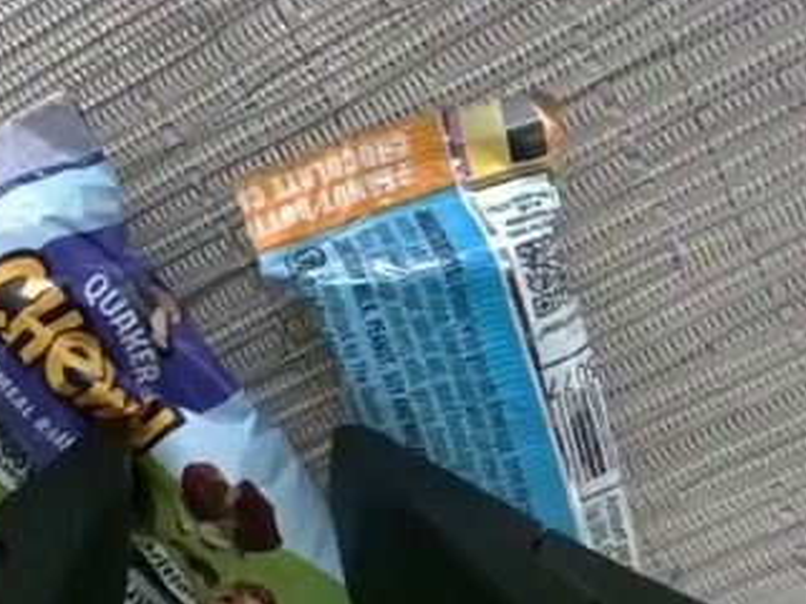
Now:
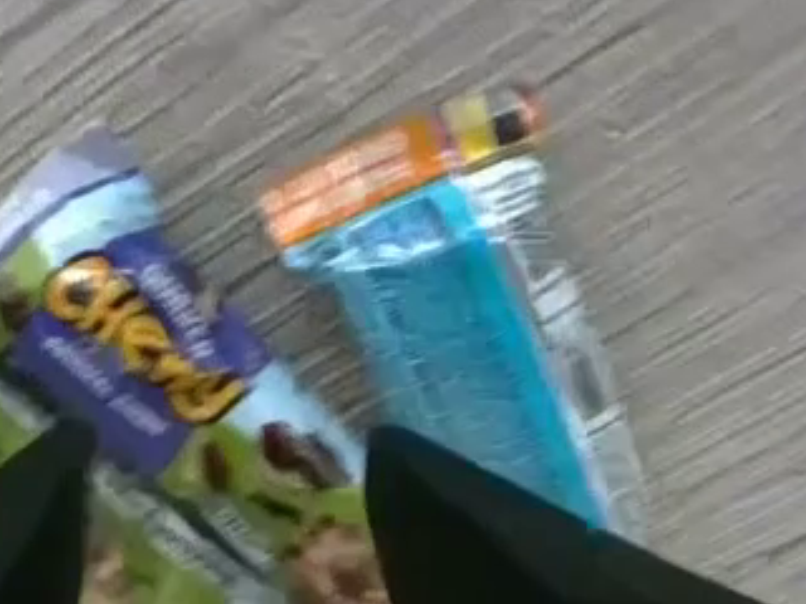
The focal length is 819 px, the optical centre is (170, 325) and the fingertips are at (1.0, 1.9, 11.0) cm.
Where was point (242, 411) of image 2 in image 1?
[169, 446]
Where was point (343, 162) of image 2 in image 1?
[337, 161]
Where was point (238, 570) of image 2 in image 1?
out of view
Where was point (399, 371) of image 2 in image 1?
[378, 405]
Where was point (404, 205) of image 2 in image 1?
[401, 216]
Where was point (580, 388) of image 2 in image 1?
[580, 445]
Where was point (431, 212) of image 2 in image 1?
[432, 227]
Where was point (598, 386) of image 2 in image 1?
[599, 445]
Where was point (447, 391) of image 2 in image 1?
[430, 433]
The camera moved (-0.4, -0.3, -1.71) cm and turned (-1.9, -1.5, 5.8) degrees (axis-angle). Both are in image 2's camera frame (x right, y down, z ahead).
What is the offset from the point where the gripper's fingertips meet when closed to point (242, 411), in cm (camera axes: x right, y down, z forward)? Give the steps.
In image 1: (169, 446)
Lens distortion: too large to triangulate
Depth by eye ≈ 12.8 cm
Right of the camera = (x - centre x) · depth / focal length = (242 - 170) · 12.8 / 819 = 1.1 cm
Down from the camera = (y - centre y) · depth / focal length = (411 - 325) · 12.8 / 819 = 1.3 cm
From the fingertips = (right, down, depth) - fingertips = (1.1, 1.3, 12.8) - (1.0, 1.9, 11.0) = (0.1, -0.6, 1.8) cm
Between the fingers? no
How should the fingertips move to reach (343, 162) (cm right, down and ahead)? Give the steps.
In image 1: (337, 161)
Lens distortion: small
Without the rotation = (337, 161) rotated by (1.9, 1.5, -5.8) degrees = (342, 114)
Disparity in y = 114 - 162 = -48 px
Pixels from centre = 114 - 325 = -211 px
Depth = (focal length · move down - pixels from centre · move ahead) / disparity = (819 · (-0.3) - (-211) · (-1.71)) / (-48) = (-245.7 - 360.81) / (-48) = -606.51 / (-48) = 12.6 cm
Right of the camera = (x - centre x) · depth / focal length = (343 - 170) · 12.6 / 819 = 2.7 cm
Down from the camera = (y - centre y) · depth / focal length = (162 - 325) · 12.6 / 819 = -2.5 cm
From the fingertips = (right, down, depth) - fingertips = (2.7, -2.5, 12.6) - (1.0, 1.9, 11.0) = (1.7, -4.4, 1.6) cm
Between the fingers? no
